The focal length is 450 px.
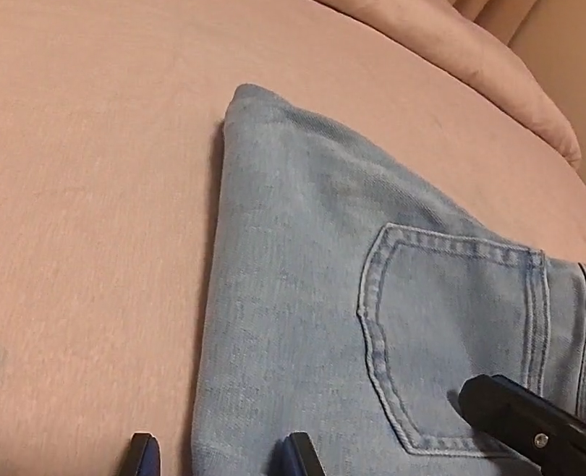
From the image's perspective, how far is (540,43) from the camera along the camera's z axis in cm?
133.0

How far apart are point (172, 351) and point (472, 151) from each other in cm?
41.4

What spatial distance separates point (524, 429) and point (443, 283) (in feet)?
0.23

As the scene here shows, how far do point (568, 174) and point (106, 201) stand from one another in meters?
0.87

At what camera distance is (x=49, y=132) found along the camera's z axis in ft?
0.56

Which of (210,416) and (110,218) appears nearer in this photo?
(210,416)

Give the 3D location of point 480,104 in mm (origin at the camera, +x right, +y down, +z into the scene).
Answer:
(305, -226, 661)

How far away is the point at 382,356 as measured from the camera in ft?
0.49

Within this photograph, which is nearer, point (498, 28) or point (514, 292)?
point (514, 292)

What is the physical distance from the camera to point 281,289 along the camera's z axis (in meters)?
0.14

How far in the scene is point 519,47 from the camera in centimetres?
141.7

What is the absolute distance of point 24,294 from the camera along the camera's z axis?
0.12m

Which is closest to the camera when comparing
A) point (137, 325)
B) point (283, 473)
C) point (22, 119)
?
point (283, 473)

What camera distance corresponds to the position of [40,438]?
92 mm

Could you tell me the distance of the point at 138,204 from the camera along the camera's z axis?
0.547 ft

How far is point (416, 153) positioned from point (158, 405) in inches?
11.92

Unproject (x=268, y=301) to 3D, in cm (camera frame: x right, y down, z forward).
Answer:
(-0.8, 2.0, 13.8)

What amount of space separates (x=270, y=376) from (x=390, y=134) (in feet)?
0.91

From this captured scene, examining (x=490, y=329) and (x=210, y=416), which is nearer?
(x=210, y=416)

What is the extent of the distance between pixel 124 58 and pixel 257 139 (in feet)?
0.45

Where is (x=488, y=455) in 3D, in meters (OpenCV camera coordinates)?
(0.079, 0.078, 0.146)

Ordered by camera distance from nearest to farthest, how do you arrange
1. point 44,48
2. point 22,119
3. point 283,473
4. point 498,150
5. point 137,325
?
point 283,473 → point 137,325 → point 22,119 → point 44,48 → point 498,150

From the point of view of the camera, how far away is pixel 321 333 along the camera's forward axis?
14.3 cm
